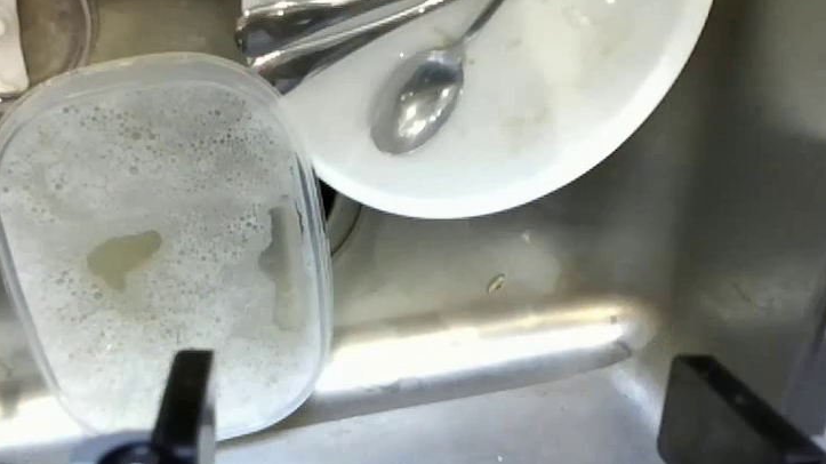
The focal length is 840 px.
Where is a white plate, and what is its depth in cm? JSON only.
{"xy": [579, 53], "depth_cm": 41.7}
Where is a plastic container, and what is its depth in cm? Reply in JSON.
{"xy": [153, 207], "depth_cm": 38.7}
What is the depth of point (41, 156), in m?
0.364
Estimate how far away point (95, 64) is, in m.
0.358
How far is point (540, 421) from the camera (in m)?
0.473
